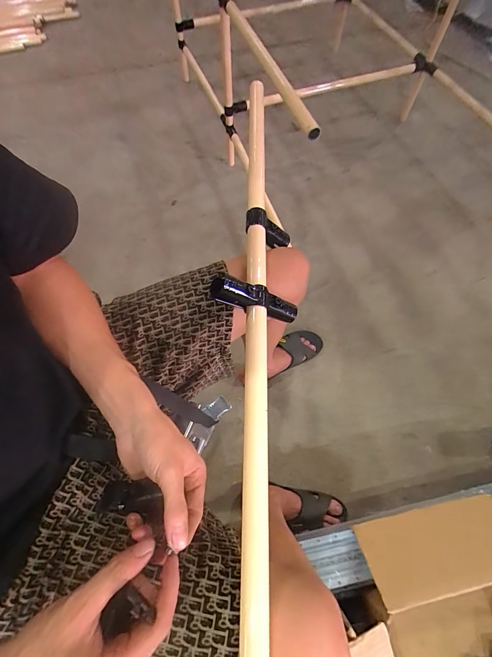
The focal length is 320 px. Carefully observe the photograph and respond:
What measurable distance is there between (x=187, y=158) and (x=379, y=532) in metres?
1.444

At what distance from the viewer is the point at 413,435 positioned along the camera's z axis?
861mm

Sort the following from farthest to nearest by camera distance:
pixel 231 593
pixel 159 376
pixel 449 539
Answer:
pixel 449 539 > pixel 159 376 > pixel 231 593

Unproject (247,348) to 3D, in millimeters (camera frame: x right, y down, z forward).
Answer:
(3, 26, 401)

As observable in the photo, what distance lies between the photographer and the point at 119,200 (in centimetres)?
123.2

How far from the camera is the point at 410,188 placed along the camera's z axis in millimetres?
1244

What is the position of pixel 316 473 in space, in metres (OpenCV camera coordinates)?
(0.180, 0.370, 0.806)

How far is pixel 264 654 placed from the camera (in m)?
0.292

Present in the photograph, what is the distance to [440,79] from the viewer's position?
130.3 cm

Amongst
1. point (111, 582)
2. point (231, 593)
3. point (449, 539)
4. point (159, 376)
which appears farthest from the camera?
point (449, 539)

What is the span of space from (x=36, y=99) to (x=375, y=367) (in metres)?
1.881

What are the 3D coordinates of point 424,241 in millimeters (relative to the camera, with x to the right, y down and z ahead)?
(664, -325, 1175)

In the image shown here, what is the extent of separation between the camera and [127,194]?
1.231m

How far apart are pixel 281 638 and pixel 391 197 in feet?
4.371

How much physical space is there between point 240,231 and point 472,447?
3.138 feet

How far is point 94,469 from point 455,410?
0.938 meters

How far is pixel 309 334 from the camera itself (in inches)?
37.59

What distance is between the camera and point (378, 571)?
569 mm

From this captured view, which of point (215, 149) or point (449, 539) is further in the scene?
point (215, 149)

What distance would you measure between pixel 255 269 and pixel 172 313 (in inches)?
5.92

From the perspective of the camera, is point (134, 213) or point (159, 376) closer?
point (159, 376)

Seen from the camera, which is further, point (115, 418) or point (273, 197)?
point (273, 197)

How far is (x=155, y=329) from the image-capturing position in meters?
0.435
